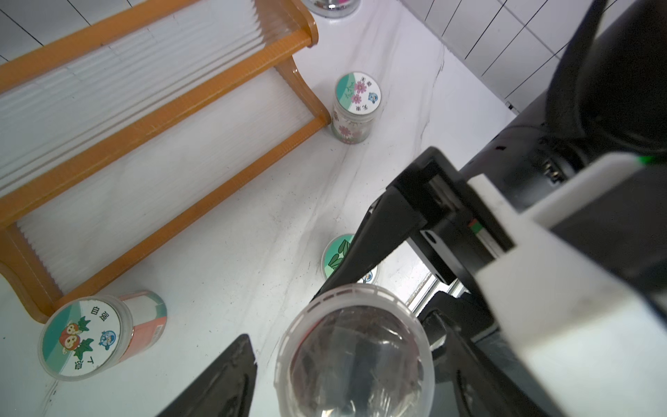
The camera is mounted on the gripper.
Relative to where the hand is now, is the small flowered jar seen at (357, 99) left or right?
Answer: right
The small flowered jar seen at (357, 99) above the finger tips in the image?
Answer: yes
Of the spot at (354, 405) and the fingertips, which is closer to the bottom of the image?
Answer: the spot at (354, 405)
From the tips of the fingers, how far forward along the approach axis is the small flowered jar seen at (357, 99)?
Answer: about 348mm
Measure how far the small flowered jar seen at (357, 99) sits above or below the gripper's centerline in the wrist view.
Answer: up 66mm
